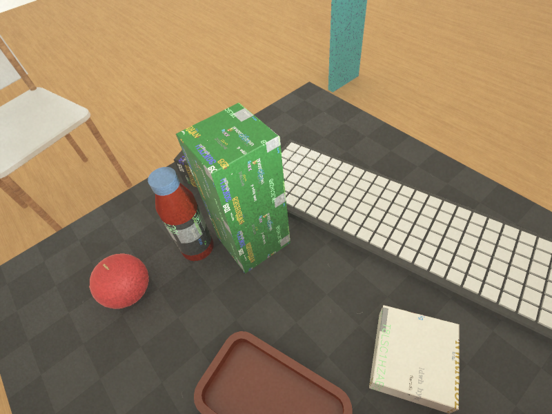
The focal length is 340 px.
What's the camera depth reading for the bottle located at 181,214 in mm? Leave out the unit.
385
Could you estimate how far the box located at 417,359 is from the camera in mm? Leave out the unit.
337
Quick one: depth of the spot at 339,299 in mm? Leave out the unit.
412
